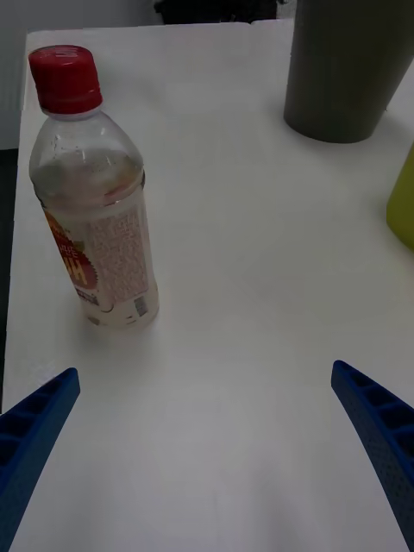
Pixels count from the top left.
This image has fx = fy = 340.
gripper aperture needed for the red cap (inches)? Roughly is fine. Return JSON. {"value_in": 1}
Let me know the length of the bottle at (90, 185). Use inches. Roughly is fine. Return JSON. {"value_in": 8}
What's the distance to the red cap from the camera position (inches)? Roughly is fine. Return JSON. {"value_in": 6}
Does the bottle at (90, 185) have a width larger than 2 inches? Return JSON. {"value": true}
